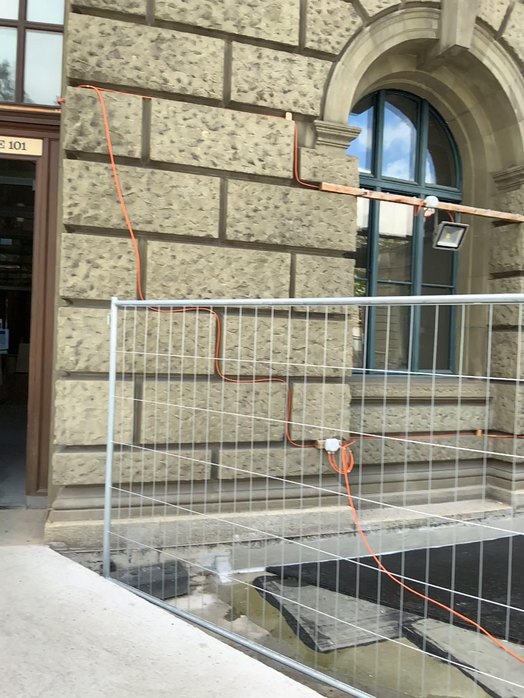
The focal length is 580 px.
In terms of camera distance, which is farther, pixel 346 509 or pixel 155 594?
pixel 346 509

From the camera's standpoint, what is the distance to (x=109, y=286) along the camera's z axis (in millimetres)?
4102

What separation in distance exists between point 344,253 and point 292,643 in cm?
283

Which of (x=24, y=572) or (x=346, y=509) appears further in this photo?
(x=346, y=509)

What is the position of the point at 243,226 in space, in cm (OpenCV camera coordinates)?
(-15, -91, 439)

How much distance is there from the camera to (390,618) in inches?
145

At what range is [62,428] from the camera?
4.03 meters

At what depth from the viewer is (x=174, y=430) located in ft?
13.9

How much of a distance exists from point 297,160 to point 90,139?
5.07 ft

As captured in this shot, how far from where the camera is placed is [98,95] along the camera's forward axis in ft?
13.3

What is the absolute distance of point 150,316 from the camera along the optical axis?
13.6 feet

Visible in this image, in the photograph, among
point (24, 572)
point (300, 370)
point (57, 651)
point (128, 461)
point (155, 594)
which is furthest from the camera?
point (300, 370)

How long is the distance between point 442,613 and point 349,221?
2.93m

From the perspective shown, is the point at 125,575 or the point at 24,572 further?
the point at 125,575

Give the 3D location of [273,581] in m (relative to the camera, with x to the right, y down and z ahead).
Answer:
(0.07, 1.67, 4.15)

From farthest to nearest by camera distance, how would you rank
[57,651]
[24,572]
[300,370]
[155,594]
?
[300,370], [155,594], [24,572], [57,651]

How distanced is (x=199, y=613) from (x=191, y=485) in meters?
0.92

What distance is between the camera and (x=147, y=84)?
4.16m

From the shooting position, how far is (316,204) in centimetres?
458

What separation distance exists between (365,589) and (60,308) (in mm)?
2906

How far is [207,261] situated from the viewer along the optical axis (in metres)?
4.32

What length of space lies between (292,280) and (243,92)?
145cm

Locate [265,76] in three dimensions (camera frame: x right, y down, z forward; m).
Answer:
(0.01, -2.06, 4.43)
